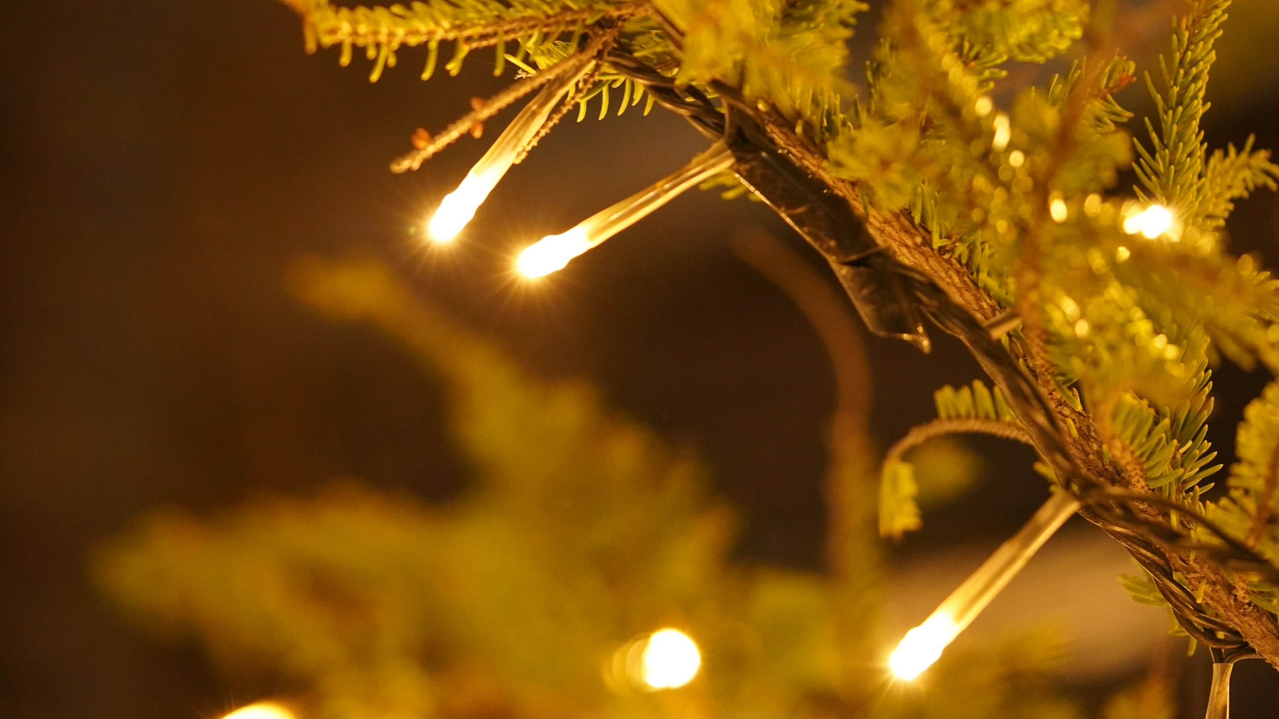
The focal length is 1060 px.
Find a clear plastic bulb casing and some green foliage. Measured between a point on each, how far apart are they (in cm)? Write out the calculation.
Clear plastic bulb casing: at (621, 214), depth ≈ 11.2 cm
Green foliage: at (429, 16), depth ≈ 10.5 cm
Offset across the image ≈ 2.8 cm
Depth offset = 11.2 − 10.5 = 0.7 cm
Distance = √(offset across the image² + depth offset²) = √(2.8² + 0.7²) = 2.9 cm
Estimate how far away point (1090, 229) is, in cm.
8.7
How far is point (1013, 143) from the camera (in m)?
0.090
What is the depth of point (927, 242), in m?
0.107
